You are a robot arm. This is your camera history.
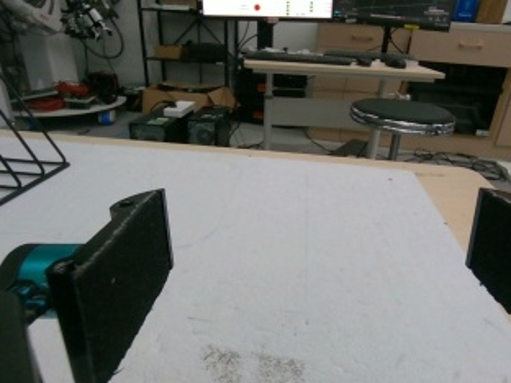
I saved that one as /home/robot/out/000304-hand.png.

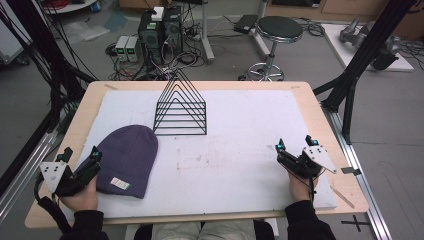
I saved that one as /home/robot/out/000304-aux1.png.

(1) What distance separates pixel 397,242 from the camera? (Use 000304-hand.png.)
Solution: Approximately 27.4 cm.
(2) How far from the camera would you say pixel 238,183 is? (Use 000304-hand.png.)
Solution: Maybe 36.5 cm.
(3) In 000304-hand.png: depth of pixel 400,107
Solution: I'd estimate 110.2 cm.
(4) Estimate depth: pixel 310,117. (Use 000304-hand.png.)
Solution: I'd estimate 183.1 cm.
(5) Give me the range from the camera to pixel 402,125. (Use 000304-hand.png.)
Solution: The depth is 98.3 cm.
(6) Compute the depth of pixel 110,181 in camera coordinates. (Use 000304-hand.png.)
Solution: Roughly 36.6 cm from the viewpoint.
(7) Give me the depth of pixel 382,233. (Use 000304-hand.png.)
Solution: About 28.7 cm.
